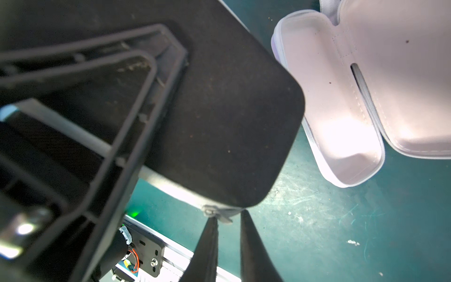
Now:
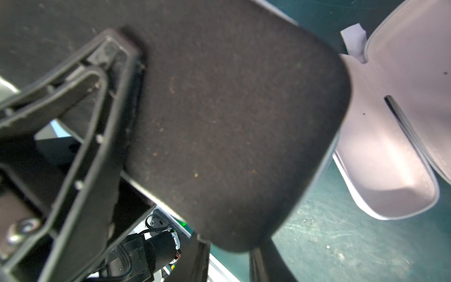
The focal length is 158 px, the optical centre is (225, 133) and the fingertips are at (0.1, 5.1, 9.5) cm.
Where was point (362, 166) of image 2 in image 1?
[326, 136]
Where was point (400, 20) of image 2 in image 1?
out of view
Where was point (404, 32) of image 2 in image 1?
out of view
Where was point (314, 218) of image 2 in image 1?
[278, 190]
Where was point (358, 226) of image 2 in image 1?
[316, 191]
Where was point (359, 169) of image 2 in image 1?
[324, 138]
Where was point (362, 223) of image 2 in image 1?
[320, 188]
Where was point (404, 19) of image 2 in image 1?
out of view
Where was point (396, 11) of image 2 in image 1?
out of view
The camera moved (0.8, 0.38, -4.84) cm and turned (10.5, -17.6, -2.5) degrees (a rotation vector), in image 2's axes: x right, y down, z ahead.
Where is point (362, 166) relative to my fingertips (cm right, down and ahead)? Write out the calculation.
In image 1: (326, 136)
Lens distortion: small
With the camera's turn undone = (326, 136) rotated by (-10.5, 17.6, 2.5) degrees = (418, 179)
Shift in x = 418 - 362 = 56 px
Pixels from centre = 418 - 225 = 193 px
Depth = (focal length * move right - pixels from centre * move ahead) / shift = (158 * 0.8 - 193 * (-4.84)) / 56 = (126.4 - (-934.12)) / 56 = 1060.52 / 56 = 18.9 cm
Right of the camera: about 16.4 cm
Down from the camera: about 3.6 cm
From the fingertips = (right, down, depth) - fingertips = (16.4, 3.6, 18.9) - (0.1, 5.1, 9.5) = (16.3, -1.5, 9.4) cm
If I closed now, would that point be between the fingertips? no
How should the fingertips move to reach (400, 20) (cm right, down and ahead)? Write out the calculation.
In image 1: out of view, so can't triangulate
Estimated depth: about 17.2 cm
Right of the camera: about 19.1 cm
Down from the camera: about -11.4 cm
From the fingertips = (right, down, depth) - fingertips = (19.1, -11.4, 17.2) - (0.1, 5.1, 9.5) = (19.0, -16.5, 7.7) cm
If I closed now, would that point be between the fingertips? no
